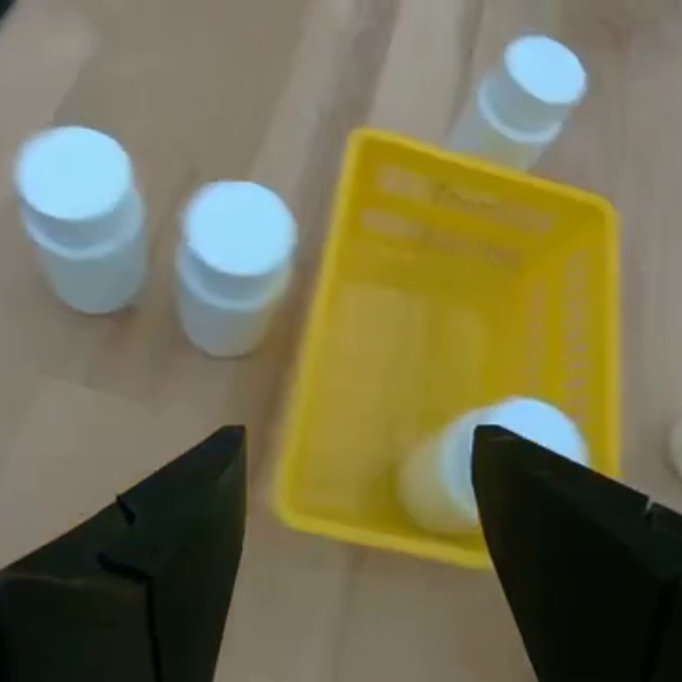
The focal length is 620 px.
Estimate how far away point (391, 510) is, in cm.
24.3
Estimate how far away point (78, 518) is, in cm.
22.6
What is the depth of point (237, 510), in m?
0.094
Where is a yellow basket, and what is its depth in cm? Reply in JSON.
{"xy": [466, 315], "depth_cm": 28.1}
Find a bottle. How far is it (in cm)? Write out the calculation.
Pixel: (78, 197)
Edge pixels: (27, 234), (143, 205)
Size in the image = sqrt((143 - 27)**2 + (234 - 205)**2) = 120 px
Actual size ~ 3.9 cm
Distance = focal length * actual size / size in the image = 620 * 3.9 / 120 = 20.1 cm
